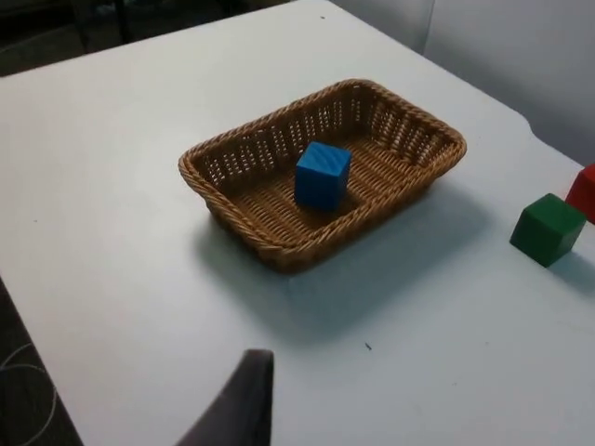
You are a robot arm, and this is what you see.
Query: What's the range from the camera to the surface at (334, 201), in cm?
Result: About 62.9 centimetres
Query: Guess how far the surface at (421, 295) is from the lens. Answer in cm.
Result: About 57.9 centimetres
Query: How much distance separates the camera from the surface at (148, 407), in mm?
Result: About 475 millimetres
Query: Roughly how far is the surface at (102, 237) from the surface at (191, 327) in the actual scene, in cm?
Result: About 15.8 centimetres
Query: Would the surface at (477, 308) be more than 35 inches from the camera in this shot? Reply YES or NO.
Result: NO
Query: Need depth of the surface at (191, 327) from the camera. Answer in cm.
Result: About 53.5 centimetres
